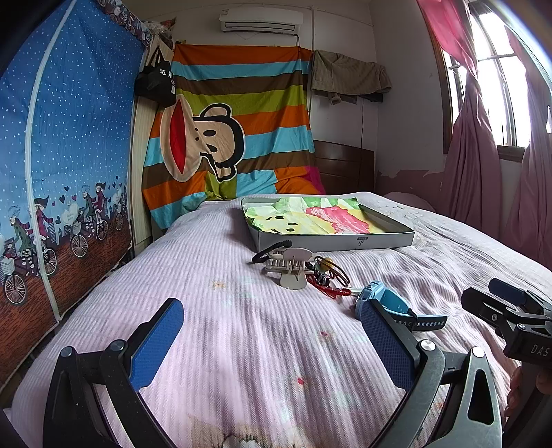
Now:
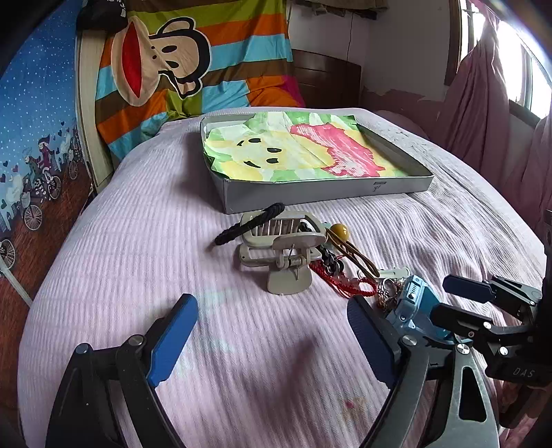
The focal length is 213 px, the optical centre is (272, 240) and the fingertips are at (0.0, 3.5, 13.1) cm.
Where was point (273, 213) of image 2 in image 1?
[285, 245]
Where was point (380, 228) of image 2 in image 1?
[360, 265]
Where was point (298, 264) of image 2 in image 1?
[298, 269]
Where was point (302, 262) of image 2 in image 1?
[300, 268]
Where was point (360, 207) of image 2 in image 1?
[347, 255]
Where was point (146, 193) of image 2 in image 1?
[209, 234]
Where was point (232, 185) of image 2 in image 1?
[263, 235]
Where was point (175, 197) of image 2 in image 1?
[228, 240]
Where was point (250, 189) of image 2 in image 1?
[274, 237]
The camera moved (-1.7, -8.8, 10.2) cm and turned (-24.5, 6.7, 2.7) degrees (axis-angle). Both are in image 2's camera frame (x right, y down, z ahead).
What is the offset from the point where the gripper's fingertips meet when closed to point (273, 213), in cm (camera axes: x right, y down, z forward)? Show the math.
Match in image 1: (285, 245)
Lens distortion: small
Corrected for the turn = (285, 245) rotated by (24.5, -6.7, -2.7) degrees = (258, 149)
Shift in y = 149 - 213 = -64 px
Pixels from centre = 149 - 240 = -91 px
Depth = (focal length × move down - pixels from centre × move ahead) / shift = (213 × (-8.8) - (-91) × 10.2) / (-64) = (-1874.4 - (-928.2)) / (-64) = -946.2 / (-64) = 14.8 cm
Right of the camera = (x - centre x) × depth / focal length = (273 - 272) × 14.8 / 213 = 0.1 cm
Down from the camera = (y - centre y) × depth / focal length = (213 - 240) × 14.8 / 213 = -1.9 cm
From the fingertips = (right, down, depth) - fingertips = (0.1, -1.9, 14.8) - (0.0, 3.5, 13.1) = (0.1, -5.4, 1.7) cm
Between the fingers? no
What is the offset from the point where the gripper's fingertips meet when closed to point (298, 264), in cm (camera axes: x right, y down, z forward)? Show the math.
Match in image 1: (298, 269)
Lens distortion: small
Corrected for the turn = (298, 269) rotated by (24.5, -6.7, -2.7) degrees = (272, 175)
Shift in y = 175 - 264 = -89 px
Pixels from centre = 175 - 240 = -65 px
Depth = (focal length × move down - pixels from centre × move ahead) / shift = (213 × (-8.8) - (-65) × 10.2) / (-89) = (-1874.4 - (-663)) / (-89) = -1211.4 / (-89) = 13.6 cm
Right of the camera = (x - centre x) × depth / focal length = (298 - 272) × 13.6 / 213 = 1.7 cm
Down from the camera = (y - centre y) × depth / focal length = (264 - 240) × 13.6 / 213 = 1.5 cm
From the fingertips = (right, down, depth) - fingertips = (1.7, 1.5, 13.6) - (0.0, 3.5, 13.1) = (1.7, -2.0, 0.5) cm
Between the fingers? maybe
